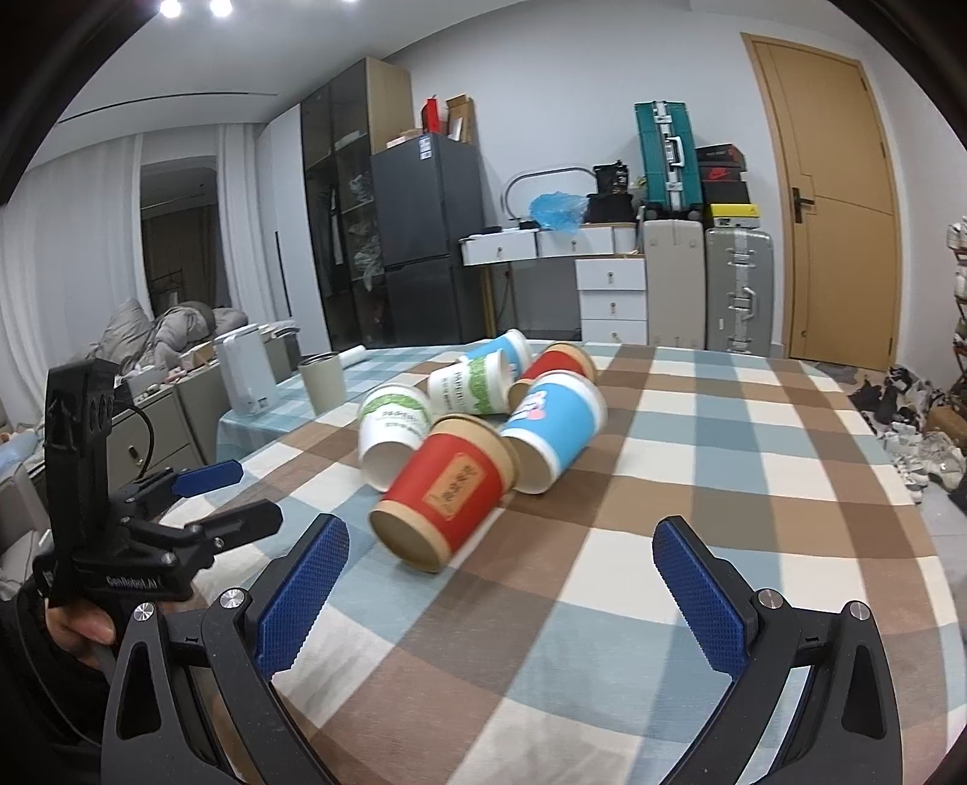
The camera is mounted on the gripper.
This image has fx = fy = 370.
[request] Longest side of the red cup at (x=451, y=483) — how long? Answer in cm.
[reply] 9.9 centimeters
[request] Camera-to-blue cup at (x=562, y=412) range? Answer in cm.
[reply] 27.8 centimeters
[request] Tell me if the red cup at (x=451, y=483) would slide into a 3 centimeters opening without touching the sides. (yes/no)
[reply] no
